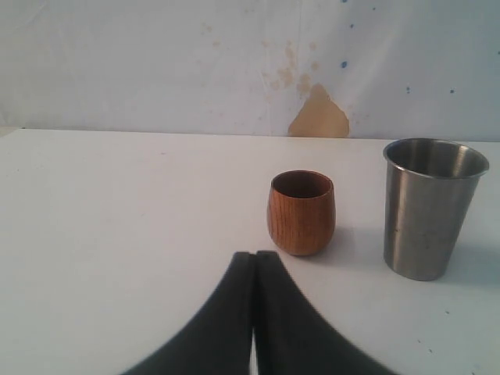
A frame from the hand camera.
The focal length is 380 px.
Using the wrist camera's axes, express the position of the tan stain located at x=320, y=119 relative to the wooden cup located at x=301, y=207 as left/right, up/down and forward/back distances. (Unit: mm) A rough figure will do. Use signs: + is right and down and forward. (+82, -131, +337)
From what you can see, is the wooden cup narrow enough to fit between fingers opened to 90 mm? yep
